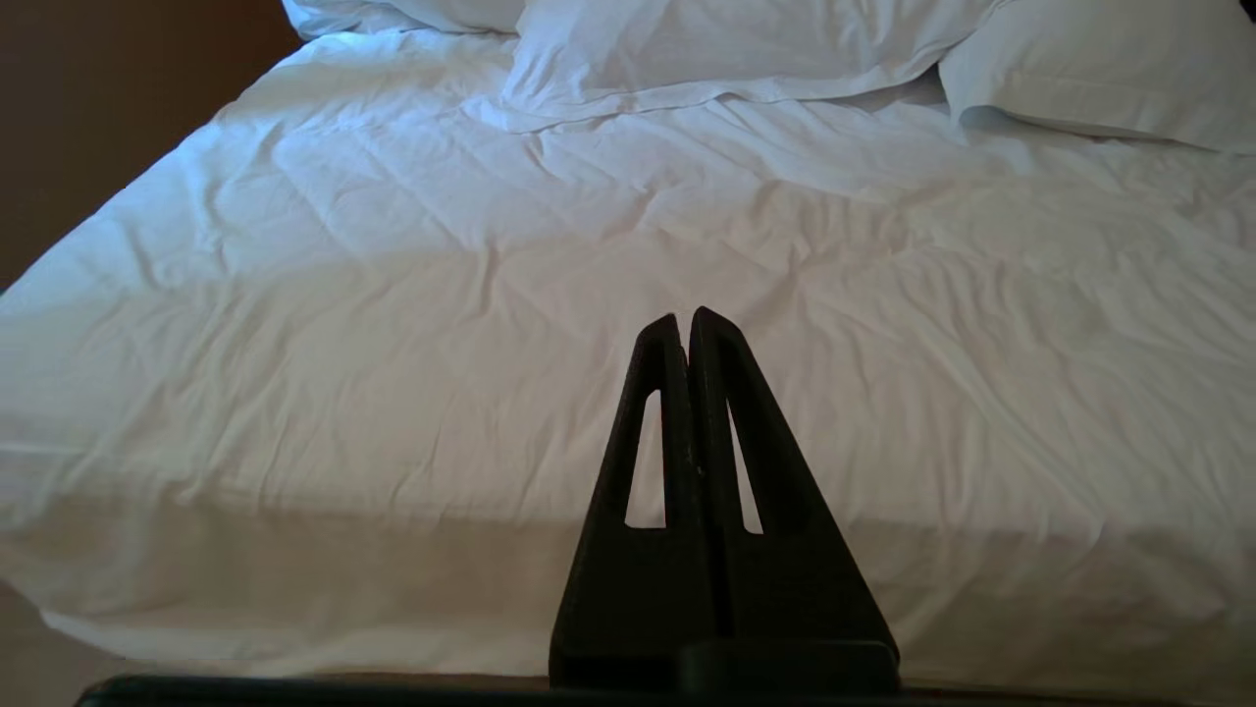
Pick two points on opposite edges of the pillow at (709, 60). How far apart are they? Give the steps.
Physical span ≈ 61.7 cm
Edges: (515, 60), (935, 60)
Span in the image = 935 - 515 = 420 px
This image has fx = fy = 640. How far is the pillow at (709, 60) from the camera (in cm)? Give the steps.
Depth = focal length * physical span / span in the image = 640 * 61.7 / 420 = 94.0 cm
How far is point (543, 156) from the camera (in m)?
0.845
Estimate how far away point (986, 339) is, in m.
0.567
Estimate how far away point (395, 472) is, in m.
0.509
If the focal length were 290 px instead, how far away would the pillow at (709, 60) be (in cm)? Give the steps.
Depth = focal length * physical span / span in the image = 290 * 61.7 / 420 = 42.6 cm
